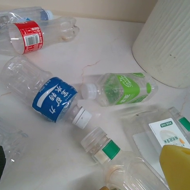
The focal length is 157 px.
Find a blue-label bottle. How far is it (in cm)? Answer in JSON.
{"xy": [51, 97], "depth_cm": 23.2}
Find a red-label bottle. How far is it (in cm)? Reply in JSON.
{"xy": [27, 36], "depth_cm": 30.8}
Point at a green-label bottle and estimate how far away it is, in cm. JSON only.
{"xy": [123, 87], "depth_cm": 29.5}
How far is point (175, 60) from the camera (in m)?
0.382
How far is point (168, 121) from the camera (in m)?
0.279
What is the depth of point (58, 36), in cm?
39.3
